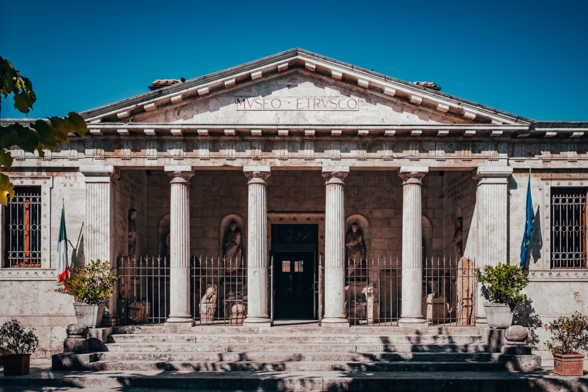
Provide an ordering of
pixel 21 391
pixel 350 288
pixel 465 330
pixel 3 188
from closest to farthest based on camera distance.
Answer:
pixel 3 188 → pixel 21 391 → pixel 465 330 → pixel 350 288

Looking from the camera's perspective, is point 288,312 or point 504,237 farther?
point 288,312

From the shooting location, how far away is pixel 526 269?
16391 millimetres

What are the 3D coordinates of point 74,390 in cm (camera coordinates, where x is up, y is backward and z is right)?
(-423, -1213, -477)

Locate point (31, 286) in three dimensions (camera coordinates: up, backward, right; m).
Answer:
(-2.62, -16.19, -7.60)

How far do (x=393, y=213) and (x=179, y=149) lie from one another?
27.0ft

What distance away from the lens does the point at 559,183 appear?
656 inches

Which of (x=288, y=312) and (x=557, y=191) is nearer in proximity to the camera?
(x=557, y=191)

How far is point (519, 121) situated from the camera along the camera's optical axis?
1595 cm

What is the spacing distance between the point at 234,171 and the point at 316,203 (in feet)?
10.5

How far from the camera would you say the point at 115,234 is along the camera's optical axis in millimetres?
16547

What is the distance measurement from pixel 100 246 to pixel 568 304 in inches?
538

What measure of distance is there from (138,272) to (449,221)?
35.3 feet

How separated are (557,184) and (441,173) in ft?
14.4

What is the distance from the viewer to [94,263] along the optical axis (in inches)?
610

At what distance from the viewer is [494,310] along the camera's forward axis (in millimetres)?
15031

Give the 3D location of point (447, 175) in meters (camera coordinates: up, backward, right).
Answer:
(0.74, -19.95, 5.47)

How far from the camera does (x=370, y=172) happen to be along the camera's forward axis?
66.4 ft

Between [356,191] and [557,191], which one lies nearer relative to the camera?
[557,191]

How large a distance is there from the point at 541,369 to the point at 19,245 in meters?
15.0

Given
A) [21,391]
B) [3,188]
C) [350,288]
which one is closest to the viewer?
[3,188]

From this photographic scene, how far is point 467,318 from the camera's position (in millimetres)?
16484

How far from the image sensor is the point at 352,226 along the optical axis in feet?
65.3
